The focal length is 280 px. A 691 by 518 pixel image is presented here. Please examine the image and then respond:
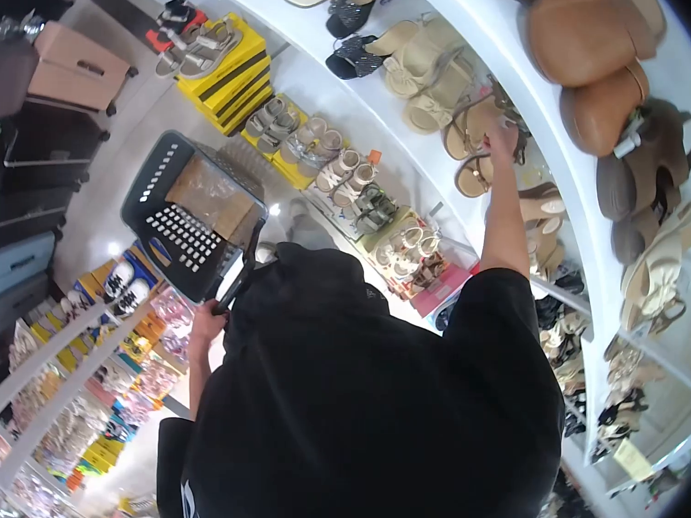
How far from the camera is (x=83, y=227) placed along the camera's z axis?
1.093 m

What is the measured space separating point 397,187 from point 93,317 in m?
1.515

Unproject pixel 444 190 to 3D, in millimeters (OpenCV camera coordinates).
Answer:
(234, -155, 616)

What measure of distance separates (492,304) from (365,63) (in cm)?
48.2

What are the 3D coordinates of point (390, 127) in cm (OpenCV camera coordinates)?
(10.4, -28.2, 56.3)

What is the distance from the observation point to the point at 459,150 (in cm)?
57.7

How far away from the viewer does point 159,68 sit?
55.6 centimetres

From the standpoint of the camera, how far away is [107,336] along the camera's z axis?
32.84 inches

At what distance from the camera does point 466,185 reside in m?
0.594

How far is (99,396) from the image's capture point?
947 millimetres

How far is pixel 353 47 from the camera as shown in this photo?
44.5 centimetres

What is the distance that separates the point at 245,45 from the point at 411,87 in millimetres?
538

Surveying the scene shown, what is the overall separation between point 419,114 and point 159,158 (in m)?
0.829

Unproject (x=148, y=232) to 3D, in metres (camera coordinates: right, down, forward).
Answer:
(-0.702, -0.094, 0.834)

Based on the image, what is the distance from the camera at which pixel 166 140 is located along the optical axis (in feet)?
2.393

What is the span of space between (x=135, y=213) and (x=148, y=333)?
0.613 meters

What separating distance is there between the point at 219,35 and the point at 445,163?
29.27 inches

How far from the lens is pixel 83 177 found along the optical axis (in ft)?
3.228
